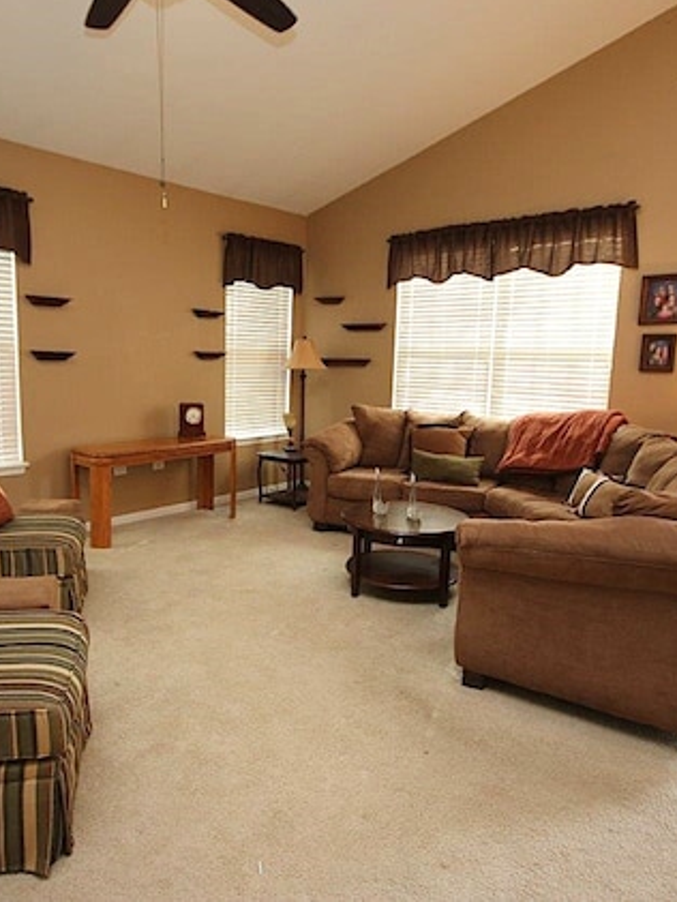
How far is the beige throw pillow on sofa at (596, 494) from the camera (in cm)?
253.9
